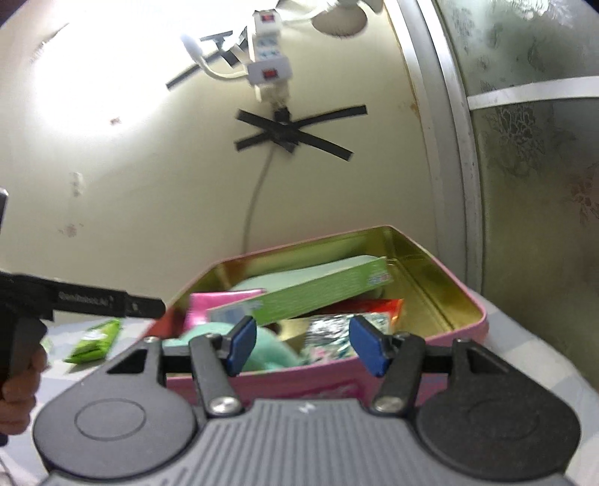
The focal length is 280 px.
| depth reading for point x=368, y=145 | 44.2 centimeters |
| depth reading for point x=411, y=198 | 47.6 centimeters |
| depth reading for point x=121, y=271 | 48.2 centimeters |
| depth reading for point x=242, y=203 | 46.1 centimeters |
